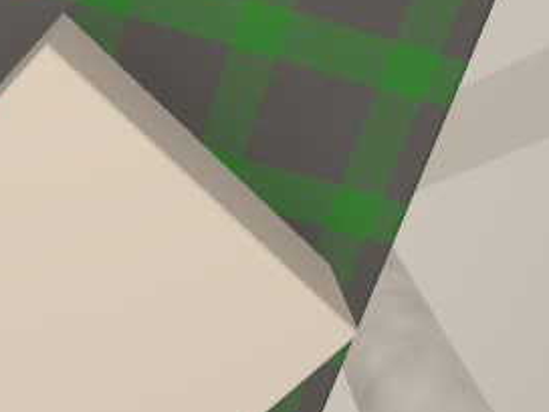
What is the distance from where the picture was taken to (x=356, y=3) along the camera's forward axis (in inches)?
12.36

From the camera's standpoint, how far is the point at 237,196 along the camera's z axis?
301 millimetres

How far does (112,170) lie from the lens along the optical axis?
26.6cm

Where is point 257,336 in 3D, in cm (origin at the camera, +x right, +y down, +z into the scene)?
(-0.5, 3.9, 28.8)

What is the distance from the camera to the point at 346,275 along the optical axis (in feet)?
1.13

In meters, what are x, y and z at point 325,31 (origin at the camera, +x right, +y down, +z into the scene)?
(0.015, -0.055, 0.316)

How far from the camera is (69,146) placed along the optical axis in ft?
0.86

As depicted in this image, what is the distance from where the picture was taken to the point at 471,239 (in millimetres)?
1254

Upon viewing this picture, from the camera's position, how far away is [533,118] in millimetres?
1210

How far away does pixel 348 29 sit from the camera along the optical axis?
1.038 ft
